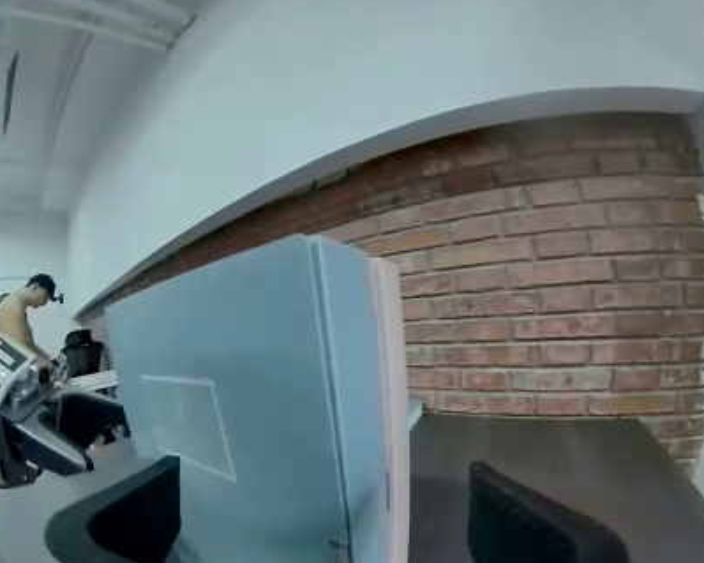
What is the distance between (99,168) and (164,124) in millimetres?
1448

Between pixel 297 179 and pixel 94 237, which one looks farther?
pixel 94 237

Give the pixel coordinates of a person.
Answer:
(22, 309)

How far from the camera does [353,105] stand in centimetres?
61.3

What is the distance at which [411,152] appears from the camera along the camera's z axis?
68.6 centimetres

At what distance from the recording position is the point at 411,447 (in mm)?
457

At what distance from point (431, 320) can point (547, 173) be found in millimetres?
434

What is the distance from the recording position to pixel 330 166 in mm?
701

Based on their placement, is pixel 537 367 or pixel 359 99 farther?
pixel 359 99

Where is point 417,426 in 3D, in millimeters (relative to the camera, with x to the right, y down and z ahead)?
(157, 324, 549)

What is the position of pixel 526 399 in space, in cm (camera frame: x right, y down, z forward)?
(40.8, 25.1, 52.3)

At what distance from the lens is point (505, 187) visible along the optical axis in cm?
58.1

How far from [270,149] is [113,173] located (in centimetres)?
170.2

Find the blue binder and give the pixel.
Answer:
(267, 424)

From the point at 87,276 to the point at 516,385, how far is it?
10.440 ft

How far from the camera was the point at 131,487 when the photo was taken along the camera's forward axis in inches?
1.51

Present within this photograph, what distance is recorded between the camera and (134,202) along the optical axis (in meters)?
1.240

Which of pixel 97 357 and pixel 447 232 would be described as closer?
pixel 447 232

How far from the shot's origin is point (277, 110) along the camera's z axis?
2.386 feet
